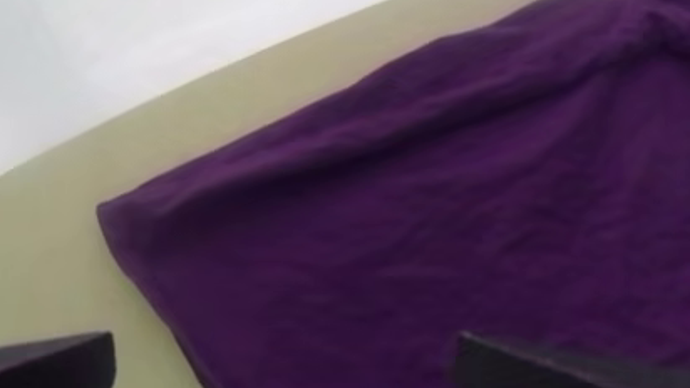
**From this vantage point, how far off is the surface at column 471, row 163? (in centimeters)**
36

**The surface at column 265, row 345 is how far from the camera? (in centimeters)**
31

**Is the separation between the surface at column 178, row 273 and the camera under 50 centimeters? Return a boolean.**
true

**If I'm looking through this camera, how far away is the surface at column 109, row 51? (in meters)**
0.51

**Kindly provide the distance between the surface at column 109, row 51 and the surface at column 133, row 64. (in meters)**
0.03

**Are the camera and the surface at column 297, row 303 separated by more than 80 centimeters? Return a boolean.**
false

